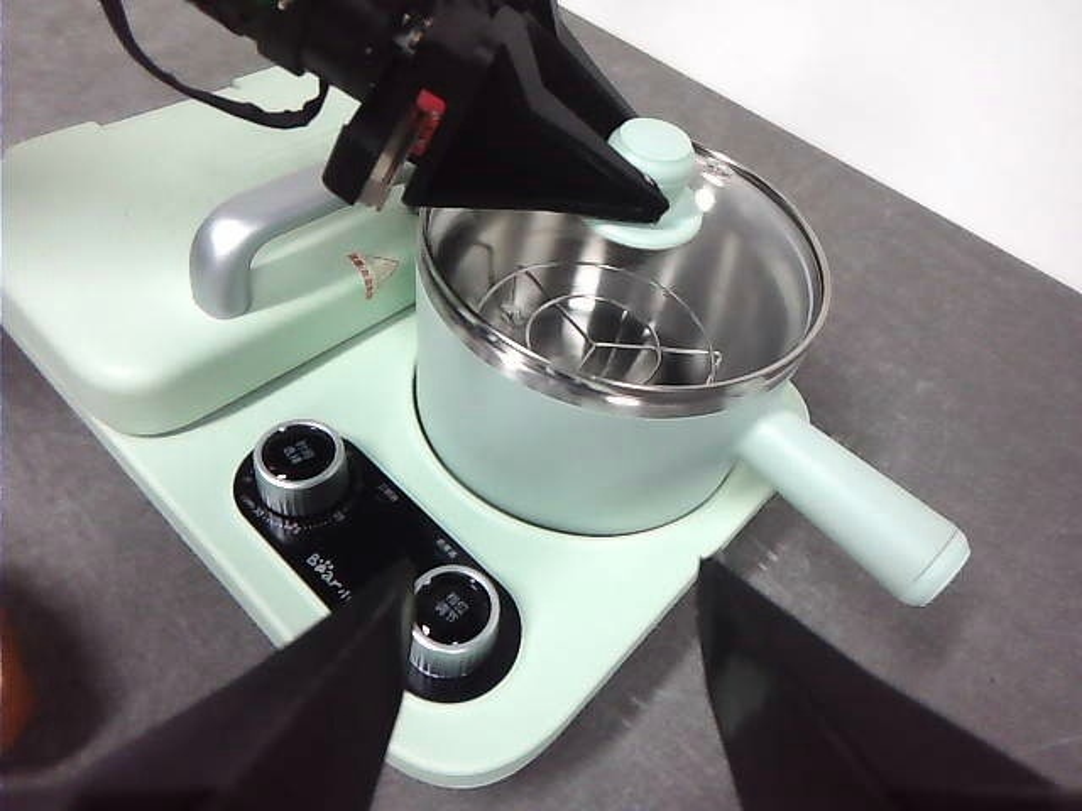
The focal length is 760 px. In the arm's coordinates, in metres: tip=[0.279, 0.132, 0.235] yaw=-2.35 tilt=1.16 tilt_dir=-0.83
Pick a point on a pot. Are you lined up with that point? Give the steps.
Pot: pixel (575, 440)
Spot straight below the gripper: below the image
Gap right in the image ≈ 0.018 m
Gap up in the image ≈ 0.109 m
Image right, in the arm's axes = (cos(yaw), sin(yaw)) = (cos(-2.35), sin(-2.35)) = (-0.703, -0.711)
Image up, in the arm's axes = (-sin(yaw), cos(yaw)) = (0.711, -0.703)
Move = gap right · image right + gap up · image up = 0.018 · (-0.703, -0.711) + 0.109 · (0.711, -0.703) = (0.065, -0.089) m
New position = tip + move = (0.279, 0.132) + (0.065, -0.089) = (0.344, 0.043) m
Length of the move = √(0.065² + (-0.089)²) = 0.110 m
Lined up (within 0.02 m)? 0.110 ≥ 0.02, so no
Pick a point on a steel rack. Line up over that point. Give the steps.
Steel rack: pixel (592, 330)
Spot straight below the gripper: below the image
Gap right in the image ≈ 0.032 m
Gap up in the image ≈ 0.204 m
Image right, in the arm's axes = (cos(yaw), sin(yaw)) = (cos(-2.35), sin(-2.35)) = (-0.703, -0.711)
Image up, in the arm's axes = (-sin(yaw), cos(yaw)) = (0.711, -0.703)
Move = gap right · image right + gap up · image up = 0.032 · (-0.703, -0.711) + 0.204 · (0.711, -0.703) = (0.123, -0.166) m
New position = tip + move = (0.279, 0.132) + (0.123, -0.166) = (0.402, -0.034) m
Length of the move = √(0.123² + (-0.166)²) = 0.207 m
Already lined up (within 0.02 m)? 0.207 ≥ 0.02, so no
